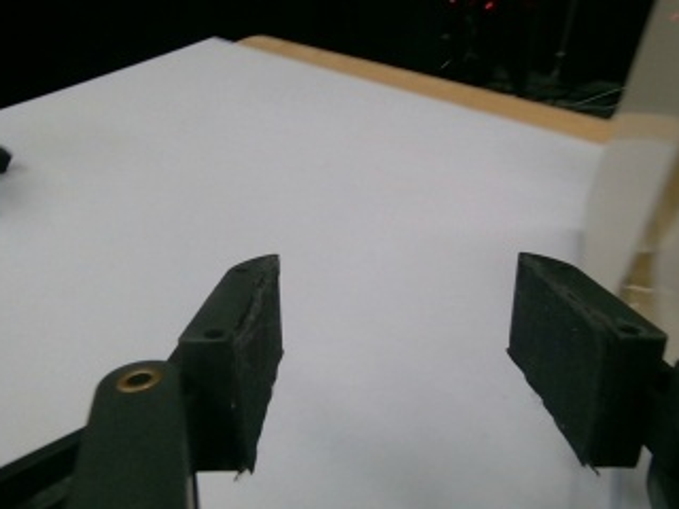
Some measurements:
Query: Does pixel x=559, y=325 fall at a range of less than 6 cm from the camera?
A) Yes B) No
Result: B
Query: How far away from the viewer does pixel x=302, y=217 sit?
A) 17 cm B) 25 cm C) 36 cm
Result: C
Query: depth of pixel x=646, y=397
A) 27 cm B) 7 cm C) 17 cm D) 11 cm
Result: B
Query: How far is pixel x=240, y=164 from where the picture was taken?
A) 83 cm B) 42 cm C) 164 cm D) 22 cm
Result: B
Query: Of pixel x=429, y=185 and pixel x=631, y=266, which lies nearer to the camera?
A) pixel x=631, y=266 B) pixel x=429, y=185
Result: A
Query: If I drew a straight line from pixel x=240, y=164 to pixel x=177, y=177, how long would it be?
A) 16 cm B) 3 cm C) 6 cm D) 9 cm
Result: C
